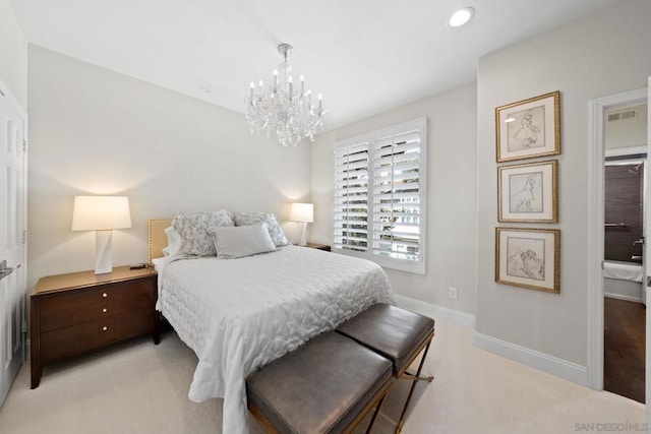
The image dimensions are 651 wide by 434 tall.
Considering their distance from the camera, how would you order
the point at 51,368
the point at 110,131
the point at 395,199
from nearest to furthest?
the point at 51,368 → the point at 110,131 → the point at 395,199

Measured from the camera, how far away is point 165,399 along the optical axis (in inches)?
65.0

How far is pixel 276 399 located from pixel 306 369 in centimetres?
20

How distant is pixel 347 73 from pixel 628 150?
406 cm

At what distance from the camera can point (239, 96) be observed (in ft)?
9.83

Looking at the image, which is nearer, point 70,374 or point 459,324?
point 70,374

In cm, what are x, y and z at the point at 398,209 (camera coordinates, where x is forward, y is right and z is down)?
(326, 97, -10)

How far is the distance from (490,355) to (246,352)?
218 centimetres

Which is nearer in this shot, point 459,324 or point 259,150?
point 459,324

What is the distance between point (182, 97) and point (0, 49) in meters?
1.49

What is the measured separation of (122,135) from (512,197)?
3.81 metres

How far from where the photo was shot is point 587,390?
175 centimetres

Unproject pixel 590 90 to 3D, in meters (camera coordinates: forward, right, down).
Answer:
(1.78, 1.93, -0.92)

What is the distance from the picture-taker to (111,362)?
6.67 feet

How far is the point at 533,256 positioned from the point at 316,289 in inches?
71.9

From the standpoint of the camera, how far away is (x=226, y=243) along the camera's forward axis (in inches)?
98.9

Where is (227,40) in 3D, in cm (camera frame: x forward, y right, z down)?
(203, -82, -147)

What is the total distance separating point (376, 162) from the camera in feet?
11.4

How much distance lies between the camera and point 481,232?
230 cm

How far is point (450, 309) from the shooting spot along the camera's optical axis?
9.39 feet

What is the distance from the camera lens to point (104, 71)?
244cm

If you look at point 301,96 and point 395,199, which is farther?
point 395,199

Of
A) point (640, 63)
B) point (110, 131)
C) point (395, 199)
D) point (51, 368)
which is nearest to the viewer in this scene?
point (640, 63)
